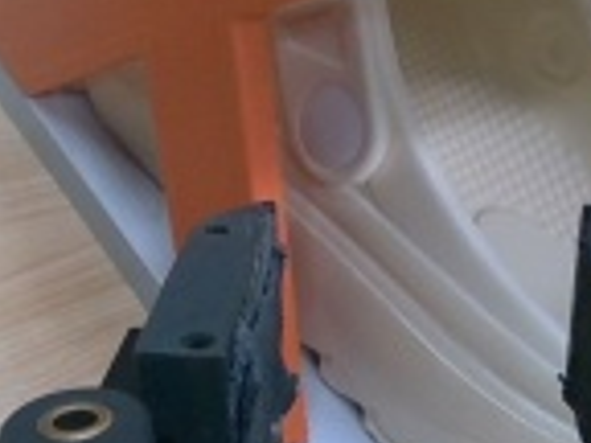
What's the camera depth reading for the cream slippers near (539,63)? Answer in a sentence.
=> It's roughly 22.4cm from the lens.
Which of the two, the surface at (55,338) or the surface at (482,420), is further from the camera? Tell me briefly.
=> The surface at (55,338), by depth.
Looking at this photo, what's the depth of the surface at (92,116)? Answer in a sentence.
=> I'd say 22.8cm.
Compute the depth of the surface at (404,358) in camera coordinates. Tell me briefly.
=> Depth: 17.9cm.
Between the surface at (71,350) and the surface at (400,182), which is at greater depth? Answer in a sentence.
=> It's the surface at (71,350).
